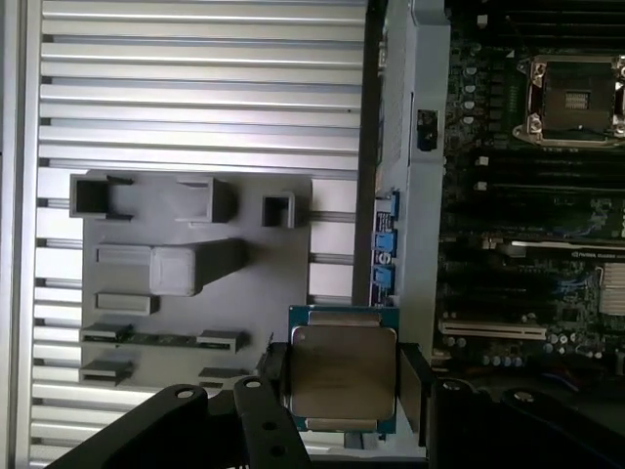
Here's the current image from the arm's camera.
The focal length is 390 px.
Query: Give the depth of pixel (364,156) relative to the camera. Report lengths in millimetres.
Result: 339 mm.
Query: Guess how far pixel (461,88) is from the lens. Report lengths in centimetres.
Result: 32.9 cm.
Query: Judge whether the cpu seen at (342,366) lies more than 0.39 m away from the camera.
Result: No.
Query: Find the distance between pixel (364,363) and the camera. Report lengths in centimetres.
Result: 15.7 cm.
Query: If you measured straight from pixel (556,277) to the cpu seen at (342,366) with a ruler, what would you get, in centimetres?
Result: 26.5 cm.
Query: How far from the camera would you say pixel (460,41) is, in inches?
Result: 12.9 in.
